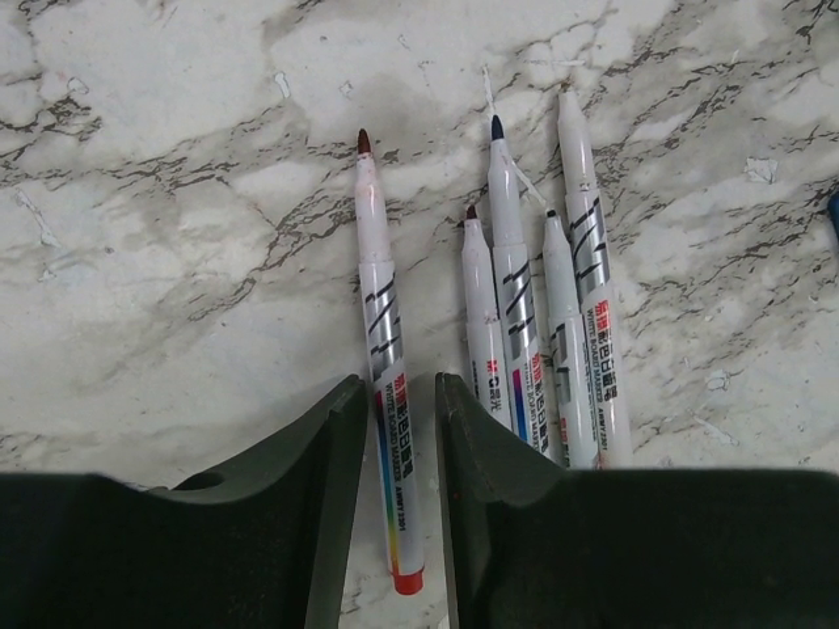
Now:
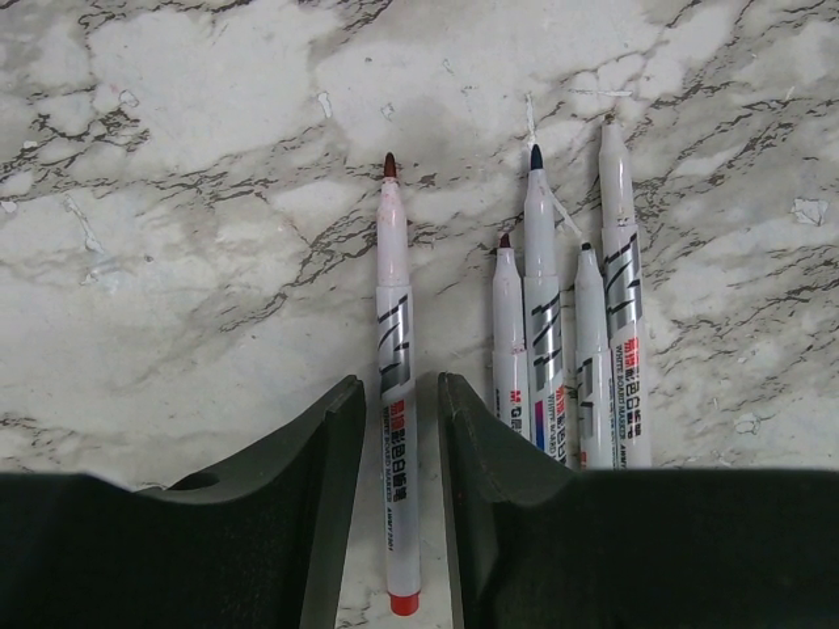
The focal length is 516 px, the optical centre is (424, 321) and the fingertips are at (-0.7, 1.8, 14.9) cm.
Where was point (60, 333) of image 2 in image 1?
[19, 333]
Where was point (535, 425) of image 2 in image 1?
[514, 393]
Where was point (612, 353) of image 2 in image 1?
[584, 317]
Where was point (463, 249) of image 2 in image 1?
[430, 224]
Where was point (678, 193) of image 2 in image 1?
[636, 158]
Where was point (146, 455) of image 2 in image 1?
[119, 454]
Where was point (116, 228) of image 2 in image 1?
[72, 221]
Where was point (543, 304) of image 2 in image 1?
[513, 273]
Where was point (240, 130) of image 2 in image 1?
[197, 114]
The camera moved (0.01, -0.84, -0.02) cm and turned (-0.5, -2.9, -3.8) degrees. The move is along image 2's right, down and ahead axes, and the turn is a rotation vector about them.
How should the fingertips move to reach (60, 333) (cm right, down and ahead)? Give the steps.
In image 1: (19, 333)
Lens distortion: small
With the camera's turn undone = (19, 333) rotated by (0.5, 2.9, 3.8) degrees = (60, 303)
Parallax in y = 303 − 333 = -30 px
Pixels from centre = 303 − 321 = -18 px
Depth = (focal length × move down − pixels from centre × move ahead) ÷ parallax = (516 × (-0.84) − (-18) × (-0.02)) ÷ (-30) = (-433.44 − 0.36) ÷ (-30) = -433.8 ÷ (-30) = 14.5 cm
Right of the camera = (x − centre x) × depth ÷ focal length = (60 − 424) × 14.5 ÷ 516 = -10.2 cm
Down from the camera = (y − centre y) × depth ÷ focal length = (333 − 321) × 14.5 ÷ 516 = 0.3 cm
Offset = (right, down, depth) − fingertips = (-10.2, 0.3, 14.5) − (-0.7, 1.8, 14.9) = (-9.5, -1.5, -0.4) cm
Between the fingers? no
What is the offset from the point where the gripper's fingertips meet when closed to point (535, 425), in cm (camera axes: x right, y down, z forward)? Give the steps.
In image 1: (514, 393)
Lens distortion: small
With the camera's turn undone = (514, 393) rotated by (0.5, 2.9, 3.8) degrees = (536, 396)
Parallax in y = 396 − 425 = -29 px
Pixels from centre = 396 − 321 = 75 px
Depth = (focal length × move down − pixels from centre × move ahead) ÷ parallax = (516 × (-0.84) − 75 × (-0.02)) ÷ (-29) = (-433.44 − (-1.5)) ÷ (-29) = -431.94 ÷ (-29) = 14.9 cm
Right of the camera = (x − centre x) × depth ÷ focal length = (535 − 424) × 14.9 ÷ 516 = 3.2 cm
Down from the camera = (y − centre y) × depth ÷ focal length = (425 − 321) × 14.9 ÷ 516 = 3.0 cm
Offset = (right, down, depth) − fingertips = (3.2, 3.0, 14.9) − (-0.7, 1.8, 14.9) = (3.9, 1.2, 0.0) cm
Between the fingers? maybe
